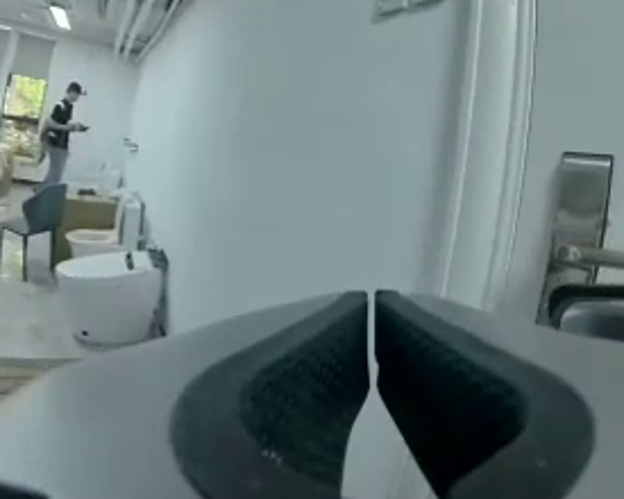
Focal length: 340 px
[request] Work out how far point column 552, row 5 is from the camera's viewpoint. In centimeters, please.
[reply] 34.4 centimeters
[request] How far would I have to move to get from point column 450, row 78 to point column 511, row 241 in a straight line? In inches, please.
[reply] 11.8 inches
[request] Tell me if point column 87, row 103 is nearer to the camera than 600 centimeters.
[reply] yes
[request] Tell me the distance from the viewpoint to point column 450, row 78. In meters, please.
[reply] 0.511 meters
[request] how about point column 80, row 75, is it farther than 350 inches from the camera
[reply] no
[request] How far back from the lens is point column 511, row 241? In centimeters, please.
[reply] 47.0 centimeters
